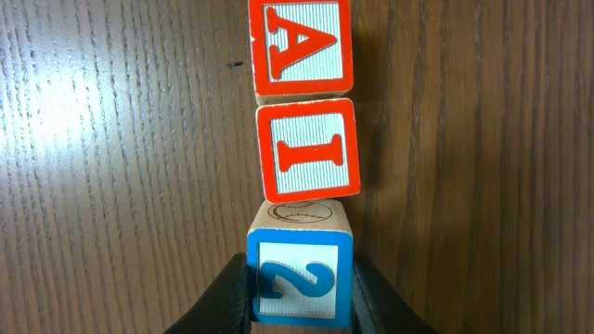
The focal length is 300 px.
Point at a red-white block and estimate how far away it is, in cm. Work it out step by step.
Location: (306, 129)
Edges: (303, 102), (313, 198)
Apparent size = sqrt((313 - 303)**2 + (198 - 102)**2) = 97 px
Real size ~ 2.7 cm
Depth = focal length * real size / apparent size = 300 * 2.7 / 97 = 8.4 cm
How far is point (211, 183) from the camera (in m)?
0.117
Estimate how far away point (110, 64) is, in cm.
11.0
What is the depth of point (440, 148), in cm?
12.2
